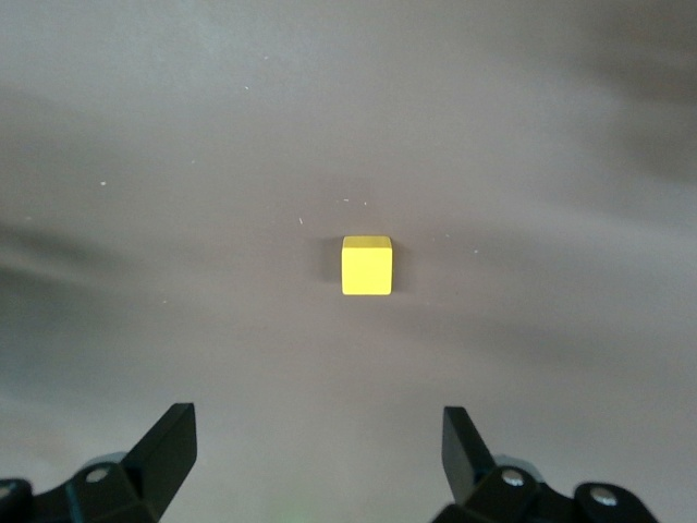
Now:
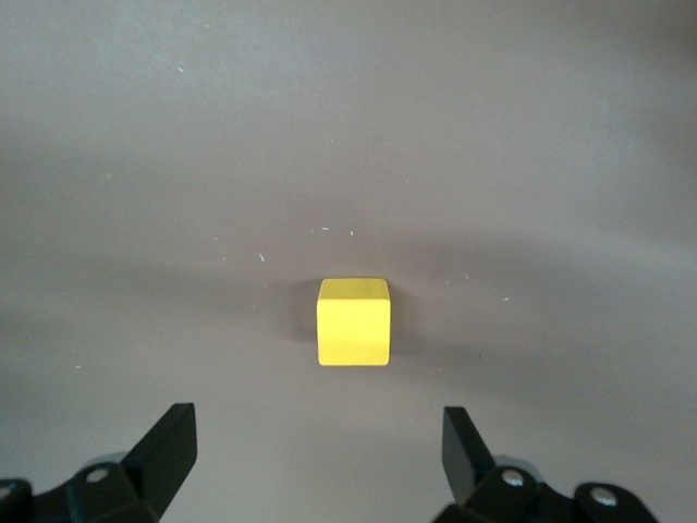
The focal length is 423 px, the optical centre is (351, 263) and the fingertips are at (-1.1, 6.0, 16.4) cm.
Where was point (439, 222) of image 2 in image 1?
[429, 197]
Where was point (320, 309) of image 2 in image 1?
[344, 257]
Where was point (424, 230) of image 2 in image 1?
[418, 202]
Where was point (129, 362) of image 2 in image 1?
[199, 298]
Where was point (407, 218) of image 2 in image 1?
[406, 193]
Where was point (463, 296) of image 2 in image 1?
[446, 250]
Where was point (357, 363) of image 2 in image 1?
[369, 293]
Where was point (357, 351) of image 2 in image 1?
[369, 284]
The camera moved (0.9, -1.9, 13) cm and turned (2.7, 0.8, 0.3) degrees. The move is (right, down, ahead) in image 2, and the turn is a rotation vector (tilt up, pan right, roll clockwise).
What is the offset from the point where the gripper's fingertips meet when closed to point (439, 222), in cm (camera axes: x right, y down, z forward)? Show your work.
In image 1: (429, 197)
Lens distortion: small
With the camera's turn undone = (429, 197) rotated by (-2.7, -0.8, -0.3) degrees = (422, 217)
Shift in x = 422 − 439 = -17 px
Pixels from centre = 422 − 351 = 71 px
Depth = (focal length × move right − pixels from centre × move ahead) / shift = (423 × 0.9 − 71 × 13) / (-17) = (380.7 − 923) / (-17) = -542.3 / (-17) = 31.9 cm
Right of the camera = (x − centre x) × depth / focal length = (439 − 351) × 31.9 / 423 = 6.6 cm
Down from the camera = (y − centre y) × depth / focal length = (222 − 263) × 31.9 / 423 = -3.1 cm
Offset = (right, down, depth) − fingertips = (6.6, -3.1, 31.9) − (-1.1, 6.0, 16.4) = (7.7, -9.1, 15.5) cm
Is that point where the fingertips would close? no
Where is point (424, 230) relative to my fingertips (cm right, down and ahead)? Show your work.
In image 1: (418, 202)
Lens distortion: small, but the parallax is too slight for a reliable depth
Estimated depth ≈ 31.9 cm
Right of the camera = (x − centre x) × depth / focal length = (424 − 351) × 31.9 / 423 = 5.5 cm
Down from the camera = (y − centre y) × depth / focal length = (230 − 263) × 31.9 / 423 = -2.5 cm
Offset = (right, down, depth) − fingertips = (5.5, -2.5, 31.9) − (-1.1, 6.0, 16.4) = (6.6, -8.5, 15.5) cm
Is that point where the fingertips would close? no
